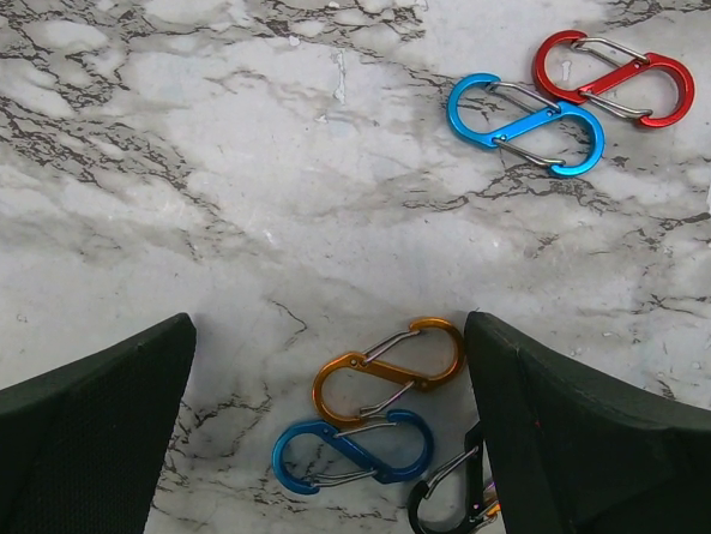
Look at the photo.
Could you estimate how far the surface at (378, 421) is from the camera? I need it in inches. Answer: 6.0 inches
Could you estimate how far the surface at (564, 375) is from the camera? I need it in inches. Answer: 3.6 inches
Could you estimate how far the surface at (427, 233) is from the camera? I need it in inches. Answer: 6.0 inches
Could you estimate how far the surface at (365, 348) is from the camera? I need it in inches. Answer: 6.0 inches
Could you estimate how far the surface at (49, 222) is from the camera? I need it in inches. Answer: 6.0 inches
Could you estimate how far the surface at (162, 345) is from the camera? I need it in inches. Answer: 4.8 inches
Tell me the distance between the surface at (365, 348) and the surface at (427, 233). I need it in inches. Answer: 1.7 inches
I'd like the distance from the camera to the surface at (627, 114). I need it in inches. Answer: 5.9 inches
